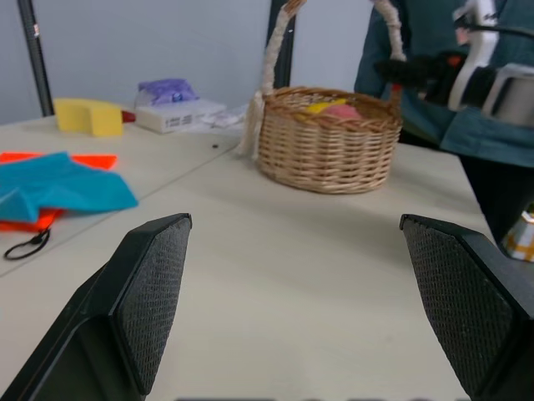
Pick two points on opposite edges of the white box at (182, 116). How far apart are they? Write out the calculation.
True span ≈ 18.8 cm
Edges: (136, 122), (222, 111)
Span in pixels = √((222 - 136)² + (122 - 111)²) = 87 px
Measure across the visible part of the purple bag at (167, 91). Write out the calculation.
True span ≈ 12.1 cm
Edges: (138, 95), (191, 88)
Span in pixels = √((191 - 138)² + (95 - 88)²) = 53 px
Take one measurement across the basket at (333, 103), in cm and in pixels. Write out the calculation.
True span ≈ 19.5 cm
Edges: (263, 82), (402, 124)
Span in pixels = √((402 - 263)² + (124 - 82)²) = 145 px
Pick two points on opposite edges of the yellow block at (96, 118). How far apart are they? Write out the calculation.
True span ≈ 12.0 cm
Edges: (55, 112), (122, 122)
Span in pixels = √((122 - 55)² + (122 - 112)²) = 68 px
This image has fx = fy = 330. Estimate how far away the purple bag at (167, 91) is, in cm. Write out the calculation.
Depth = focal length · true span / span in pixels = 330 · 12.1 / 53 = 75.3 cm
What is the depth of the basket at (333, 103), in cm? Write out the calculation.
Depth = focal length · true span / span in pixels = 330 · 19.5 / 145 = 44.4 cm
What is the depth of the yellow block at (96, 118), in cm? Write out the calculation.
Depth = focal length · true span / span in pixels = 330 · 12.0 / 68 = 58.2 cm
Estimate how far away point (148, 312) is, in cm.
7.0
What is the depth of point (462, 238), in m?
0.074
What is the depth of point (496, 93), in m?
0.346
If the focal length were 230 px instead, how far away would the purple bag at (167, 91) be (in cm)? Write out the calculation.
Depth = focal length · true span / span in pixels = 230 · 12.1 / 53 = 52.5 cm
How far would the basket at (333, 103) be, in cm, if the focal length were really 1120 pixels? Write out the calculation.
Depth = focal length · true span / span in pixels = 1120 · 19.5 / 145 = 150.6 cm
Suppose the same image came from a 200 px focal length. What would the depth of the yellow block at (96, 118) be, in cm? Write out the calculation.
Depth = focal length · true span / span in pixels = 200 · 12.0 / 68 = 35.3 cm
